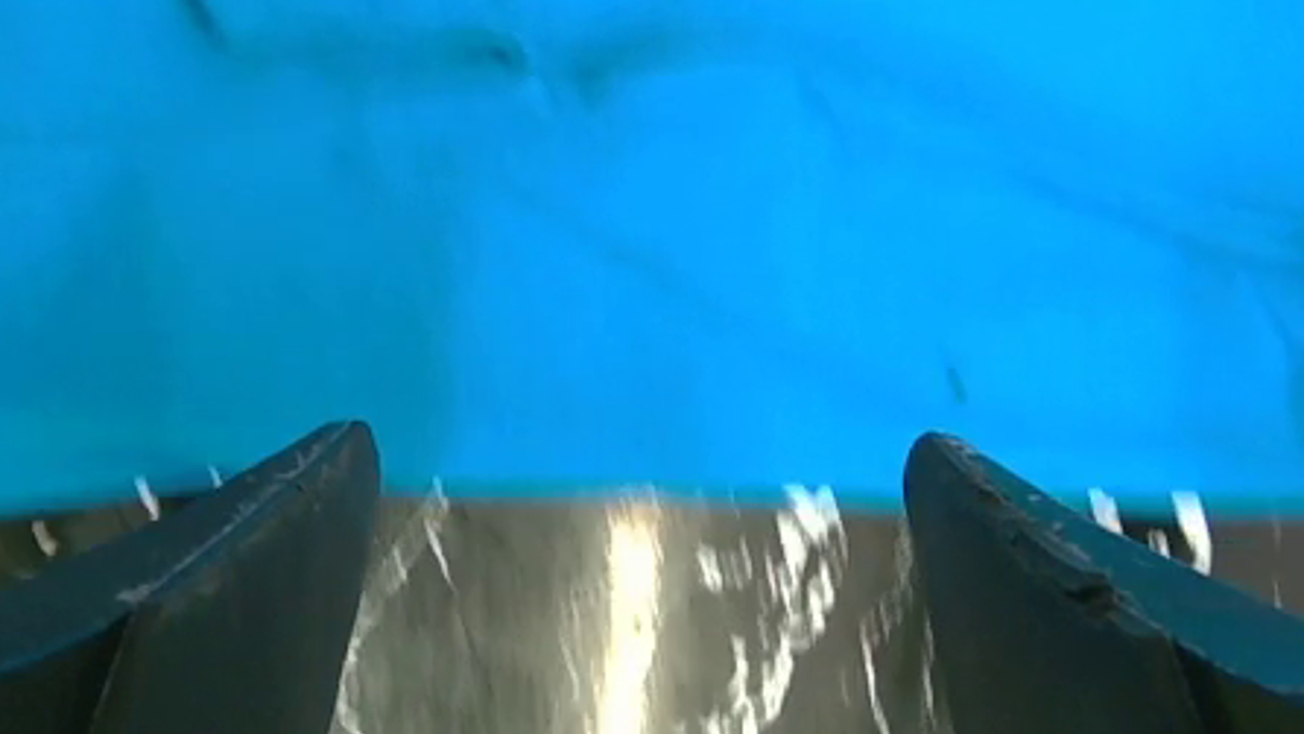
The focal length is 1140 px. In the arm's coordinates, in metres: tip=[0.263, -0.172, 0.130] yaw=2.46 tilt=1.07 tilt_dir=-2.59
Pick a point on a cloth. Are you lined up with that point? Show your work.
Cloth: at (589, 54)
Where the gripper would land, going straight down: (371, 454)
Error right in the image ≈ 0.051 m
Error up in the image ≈ 0.098 m
Image right, in the arm's axes = (cos(yaw), sin(yaw)) = (cos(2.46), sin(2.46)) = (-0.777, 0.630)
Image up, in the arm's axes = (-sin(yaw), cos(yaw)) = (-0.630, -0.777)
Move = error right × image right + error up × image up = 0.051 × (-0.777, 0.630) + 0.098 × (-0.630, -0.777) = (-0.101, -0.044) m
Target = tip + move = (0.263, -0.172) + (-0.101, -0.044) = (0.162, -0.216) m
Length of the move = √((-0.101)² + (-0.044)²) = 0.110 m
Lined up (within 0.02 m)? 0.110 ≥ 0.02, so no
